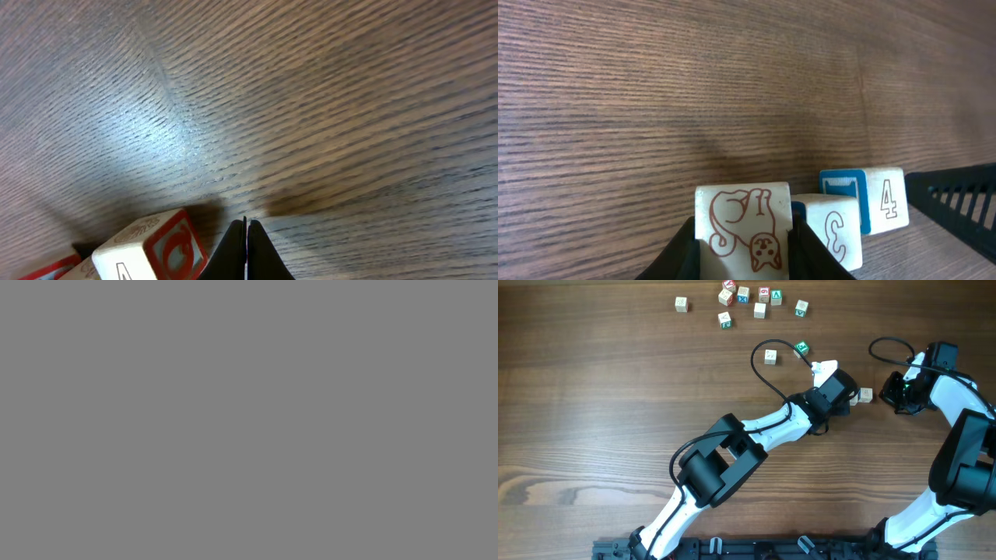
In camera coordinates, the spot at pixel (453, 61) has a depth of 7.3 centimetres.
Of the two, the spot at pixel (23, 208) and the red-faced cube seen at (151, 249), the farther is the spot at pixel (23, 208).
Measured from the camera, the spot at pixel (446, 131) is 7.7 centimetres away.
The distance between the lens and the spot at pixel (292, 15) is 8.4 centimetres.
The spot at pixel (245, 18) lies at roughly 8.9 centimetres from the camera.
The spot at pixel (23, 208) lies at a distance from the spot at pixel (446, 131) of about 22.9 centimetres.
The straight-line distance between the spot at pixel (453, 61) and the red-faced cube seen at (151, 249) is 11.7 centimetres.
